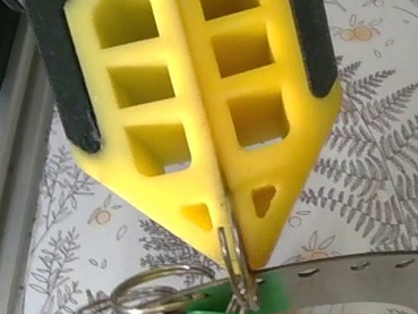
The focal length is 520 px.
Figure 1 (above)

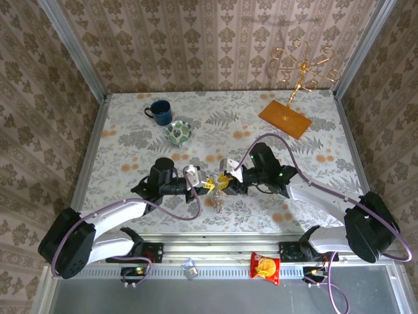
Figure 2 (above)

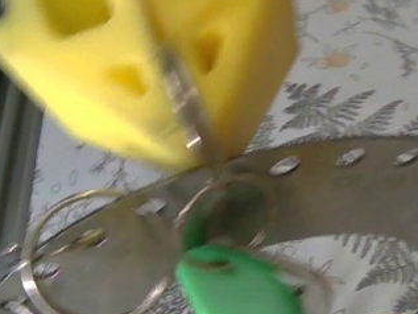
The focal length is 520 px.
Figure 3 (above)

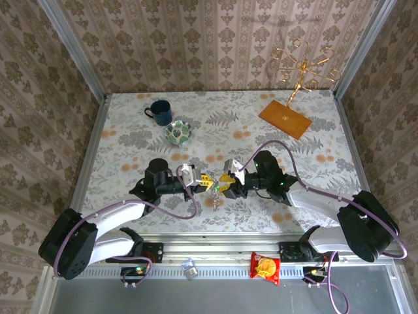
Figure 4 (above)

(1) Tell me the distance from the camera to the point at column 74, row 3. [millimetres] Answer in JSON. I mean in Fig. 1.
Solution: {"value_mm": 92}
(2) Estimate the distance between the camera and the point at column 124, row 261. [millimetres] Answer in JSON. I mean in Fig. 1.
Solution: {"value_mm": 261}
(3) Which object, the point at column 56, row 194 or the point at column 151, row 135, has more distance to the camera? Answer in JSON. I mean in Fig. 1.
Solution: {"value": "point at column 56, row 194"}
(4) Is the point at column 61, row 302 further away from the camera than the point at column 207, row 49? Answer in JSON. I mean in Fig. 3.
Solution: {"value": true}
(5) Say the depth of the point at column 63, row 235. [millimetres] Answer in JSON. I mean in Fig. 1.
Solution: {"value_mm": 274}
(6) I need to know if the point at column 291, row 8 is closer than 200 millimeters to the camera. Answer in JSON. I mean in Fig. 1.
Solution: {"value": true}
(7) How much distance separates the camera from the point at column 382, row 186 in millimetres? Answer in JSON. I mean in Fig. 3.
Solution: {"value_mm": 94}
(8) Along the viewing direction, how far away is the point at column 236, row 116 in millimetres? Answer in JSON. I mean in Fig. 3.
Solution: {"value_mm": 79}
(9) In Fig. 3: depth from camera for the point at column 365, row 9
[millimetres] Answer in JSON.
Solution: {"value_mm": 347}
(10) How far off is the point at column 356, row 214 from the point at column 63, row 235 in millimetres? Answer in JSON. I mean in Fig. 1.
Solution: {"value_mm": 150}
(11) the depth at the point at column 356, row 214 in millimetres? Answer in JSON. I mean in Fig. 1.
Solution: {"value_mm": 254}
